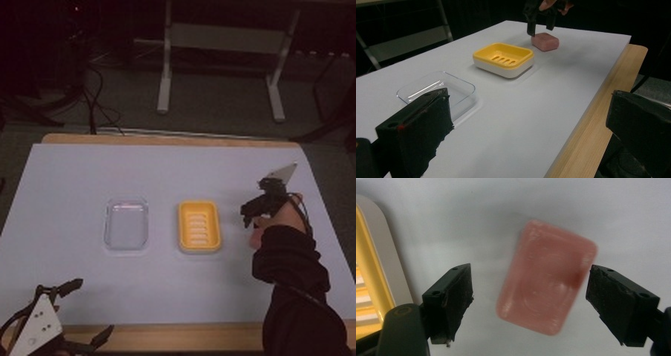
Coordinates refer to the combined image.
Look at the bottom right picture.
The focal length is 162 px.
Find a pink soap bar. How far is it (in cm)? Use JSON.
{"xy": [547, 276], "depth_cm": 11.2}
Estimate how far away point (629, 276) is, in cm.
14.1
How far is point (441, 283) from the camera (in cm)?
7.4
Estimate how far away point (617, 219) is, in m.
0.131
